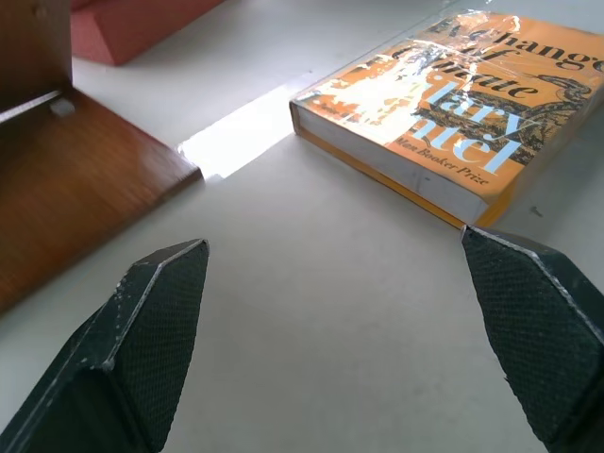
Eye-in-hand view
Relative to the camera, the point at (379, 341) sits at a depth of 6.1 inches.
The point at (444, 176) is at a depth of 7.1 inches.
Between the point at (438, 188) and the point at (444, 176), the distance is 0.3 inches.
Of the point at (357, 95) and the point at (330, 295), the more remote from the camera is the point at (357, 95).
Of the point at (426, 385) and the point at (438, 188), the one with the larger depth is the point at (438, 188).
The straight-line distance between the point at (357, 95) and the point at (379, 341) is 6.0 inches.
